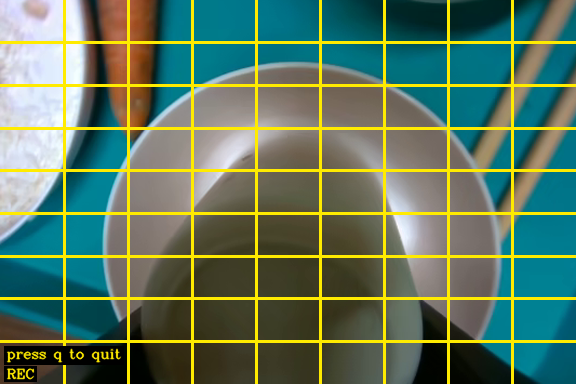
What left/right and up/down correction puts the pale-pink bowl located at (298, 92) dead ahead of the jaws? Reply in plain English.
You'd go 0.005 m right and 0.052 m up.
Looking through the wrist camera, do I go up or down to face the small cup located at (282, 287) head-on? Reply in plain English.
Move up in the image.
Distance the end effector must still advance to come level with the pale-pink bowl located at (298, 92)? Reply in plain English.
I'd say 0.041 m.
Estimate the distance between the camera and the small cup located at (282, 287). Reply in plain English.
It's roughly 0.061 m from the lens.
